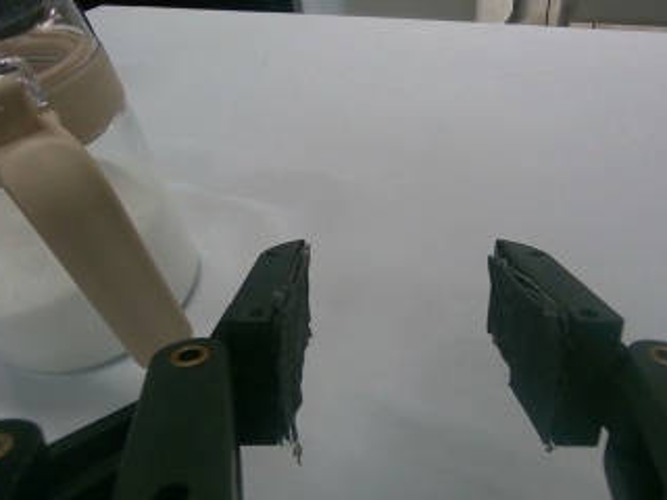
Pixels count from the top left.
Input: What is the distance between the camera and the spot at <11, 30>? (Unit: m)
Output: 0.129
Input: Give me the range from the camera to the jar near <46, 240>. (Unit: m)
Output: 0.104
Input: Tell me how far into the scene the spot at <90, 436> sits, measured from the camera. (Unit: m)
Output: 0.065
Input: Is the spot at <480, 59> at a shallower depth than the spot at <299, 421>? Reply YES or NO.
Output: NO.
Input: What depth does the camera see the spot at <409, 423> at? (Unit: m)
Output: 0.134
Input: How far does the spot at <513, 203> lie from the point of view of this shot? (Unit: m)
Output: 0.202
Input: Is distance camera to the spot at <551, 226> smaller than 0.3 meters? Reply YES or NO.
Output: YES.
